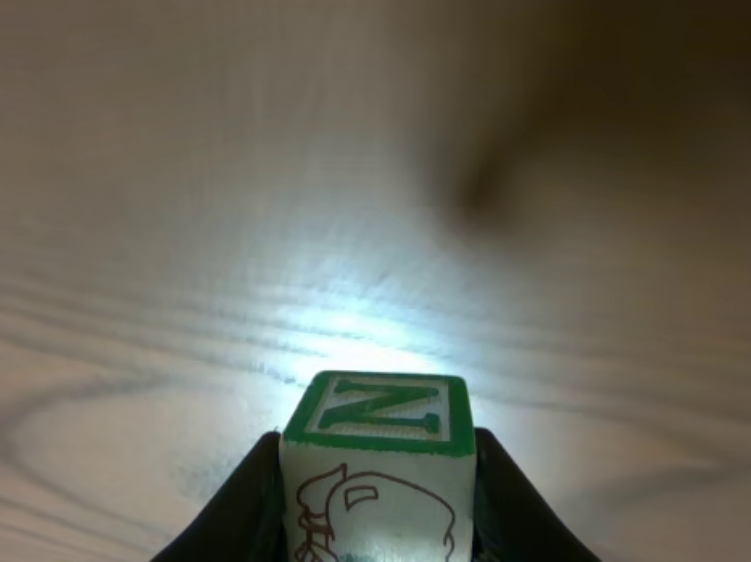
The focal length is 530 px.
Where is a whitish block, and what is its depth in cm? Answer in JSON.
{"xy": [377, 453], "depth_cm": 8.2}
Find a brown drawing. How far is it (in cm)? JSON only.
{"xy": [352, 490], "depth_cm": 8.4}
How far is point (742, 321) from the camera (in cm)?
14.8
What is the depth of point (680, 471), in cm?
16.6
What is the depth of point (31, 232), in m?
0.19
